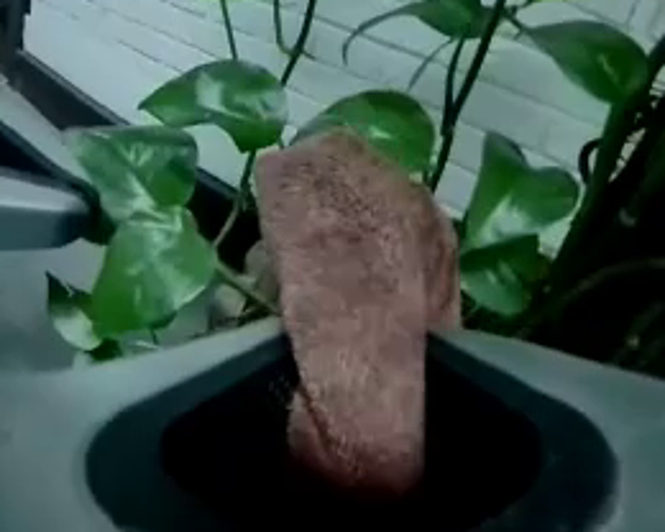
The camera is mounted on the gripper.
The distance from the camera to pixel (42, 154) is 6 in.
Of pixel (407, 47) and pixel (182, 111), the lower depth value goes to pixel (182, 111).
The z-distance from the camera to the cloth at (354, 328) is 4 in.
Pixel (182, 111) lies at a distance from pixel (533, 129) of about 18 in.
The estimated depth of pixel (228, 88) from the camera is 7 in.
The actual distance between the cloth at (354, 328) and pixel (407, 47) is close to 20 in.
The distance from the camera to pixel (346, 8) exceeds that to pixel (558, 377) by 16 in.
